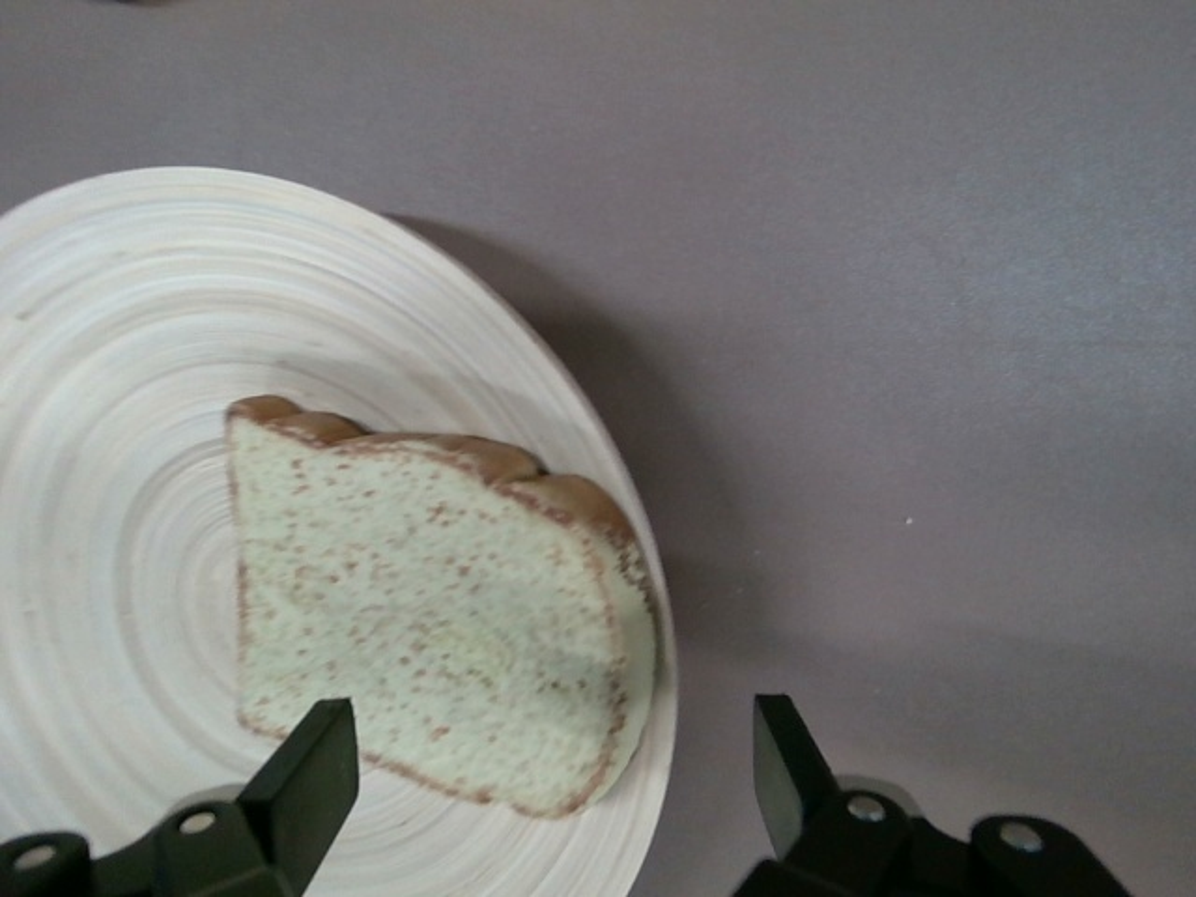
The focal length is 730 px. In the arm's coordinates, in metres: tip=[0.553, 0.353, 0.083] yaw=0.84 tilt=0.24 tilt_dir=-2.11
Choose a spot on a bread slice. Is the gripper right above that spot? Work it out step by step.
Bread slice: at (451, 587)
Where the gripper would land: (590, 651)
Offset right in the picture ≈ -0.042 m
Offset up in the picture ≈ 0.014 m
Picture right, in the arm's axes = (cos(yaw), sin(yaw)) = (cos(0.84), sin(0.84)) = (0.667, 0.745)
Picture up, in the arm's axes = (-sin(yaw), cos(yaw)) = (-0.745, 0.667)
Move = offset right × picture right + offset up × picture up = -0.042 × (0.667, 0.745) + 0.014 × (-0.745, 0.667) = (-0.038, -0.022) m
New position = tip + move = (0.553, 0.353) + (-0.038, -0.022) = (0.515, 0.331) m
Distance to move = √((-0.038)² + (-0.022)²) = 0.044 m
Lined up (within 0.02 m)? 0.044 ≥ 0.02, so no
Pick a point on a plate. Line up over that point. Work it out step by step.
Plate: at (169, 294)
Where the gripper would land: (590, 651)
Offset right in the picture ≈ -0.135 m
Offset up in the picture ≈ 0.099 m
Picture right, in the arm's axes = (cos(yaw), sin(yaw)) = (cos(0.84), sin(0.84)) = (0.667, 0.745)
Picture up, in the arm's axes = (-sin(yaw), cos(yaw)) = (-0.745, 0.667)
Move = offset right × picture right + offset up × picture up = -0.135 × (0.667, 0.745) + 0.099 × (-0.745, 0.667) = (-0.164, -0.035) m
New position = tip + move = (0.553, 0.353) + (-0.164, -0.035) = (0.389, 0.318) m
Distance to move = √((-0.164)² + (-0.035)²) = 0.168 m
Lined up already (within 0.02 m)? 0.168 ≥ 0.02, so no
